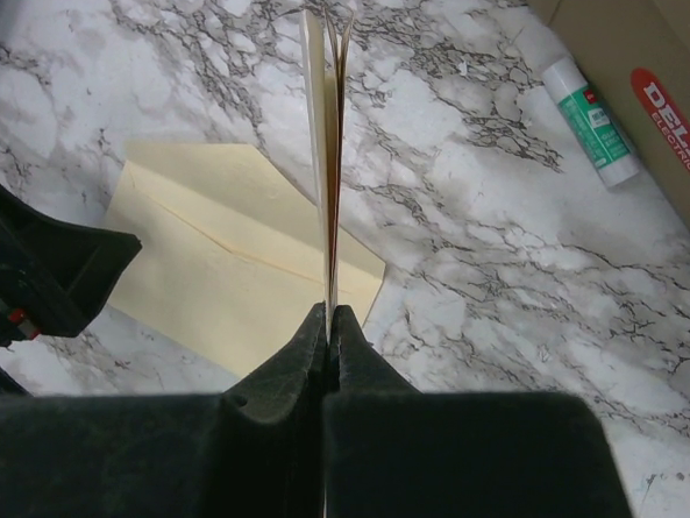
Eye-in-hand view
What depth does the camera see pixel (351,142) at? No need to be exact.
0.32 metres
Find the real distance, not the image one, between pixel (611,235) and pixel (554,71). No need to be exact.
0.11 metres
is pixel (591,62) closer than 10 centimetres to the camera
no
